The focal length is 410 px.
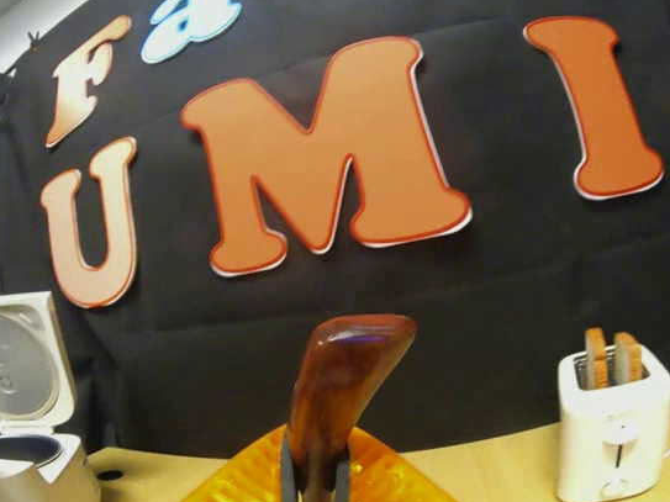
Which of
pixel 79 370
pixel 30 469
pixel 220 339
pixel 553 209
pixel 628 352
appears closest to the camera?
pixel 30 469

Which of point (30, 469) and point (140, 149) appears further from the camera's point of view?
point (140, 149)

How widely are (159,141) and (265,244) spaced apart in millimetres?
267

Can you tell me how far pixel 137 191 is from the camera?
0.574 metres

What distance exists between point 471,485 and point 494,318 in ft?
0.855

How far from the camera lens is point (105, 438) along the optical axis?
0.685 metres

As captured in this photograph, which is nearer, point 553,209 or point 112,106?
point 553,209

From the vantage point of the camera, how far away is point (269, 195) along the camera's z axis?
52.0 cm

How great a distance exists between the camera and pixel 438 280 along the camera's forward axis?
49.2 cm

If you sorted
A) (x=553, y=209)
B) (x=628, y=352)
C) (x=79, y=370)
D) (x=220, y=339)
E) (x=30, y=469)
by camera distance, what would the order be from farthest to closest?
(x=79, y=370), (x=220, y=339), (x=553, y=209), (x=628, y=352), (x=30, y=469)

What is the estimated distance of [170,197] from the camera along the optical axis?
1.836ft

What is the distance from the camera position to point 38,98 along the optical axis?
2.322 ft

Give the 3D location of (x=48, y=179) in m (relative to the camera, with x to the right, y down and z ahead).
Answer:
(-0.589, -0.170, 0.653)

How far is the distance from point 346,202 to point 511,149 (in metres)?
0.229

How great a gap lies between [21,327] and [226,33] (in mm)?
609

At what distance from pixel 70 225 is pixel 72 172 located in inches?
4.63

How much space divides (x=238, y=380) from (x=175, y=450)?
0.870 feet

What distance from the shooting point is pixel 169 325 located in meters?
0.574

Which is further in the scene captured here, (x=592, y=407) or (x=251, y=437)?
(x=251, y=437)

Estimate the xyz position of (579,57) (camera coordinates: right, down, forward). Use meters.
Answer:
(0.352, -0.309, 0.419)

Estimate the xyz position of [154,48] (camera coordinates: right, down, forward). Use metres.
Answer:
(-0.326, -0.427, 0.588)

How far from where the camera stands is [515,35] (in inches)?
17.26

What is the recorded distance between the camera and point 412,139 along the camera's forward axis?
474mm
